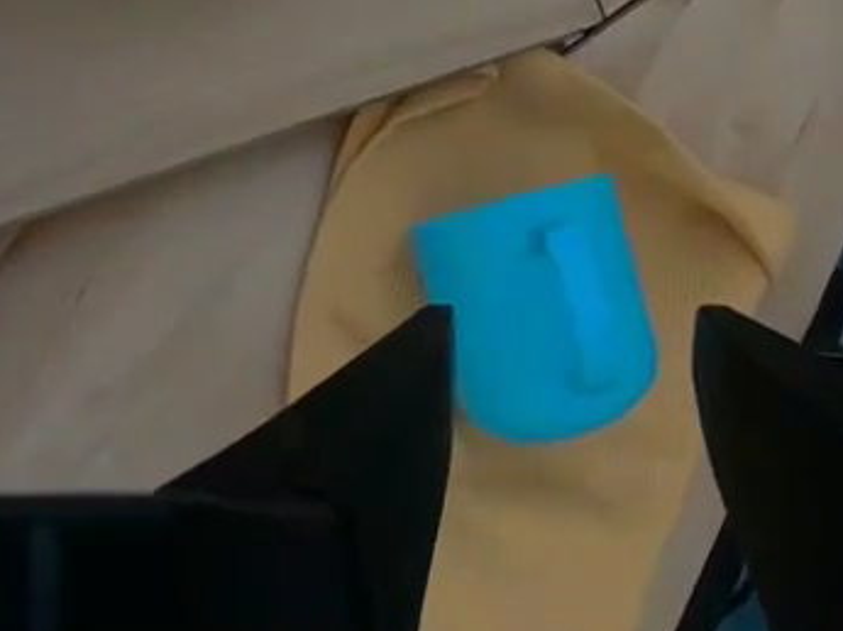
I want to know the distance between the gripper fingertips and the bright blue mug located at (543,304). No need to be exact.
7 in
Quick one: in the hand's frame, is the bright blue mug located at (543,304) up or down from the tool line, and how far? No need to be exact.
3 in down
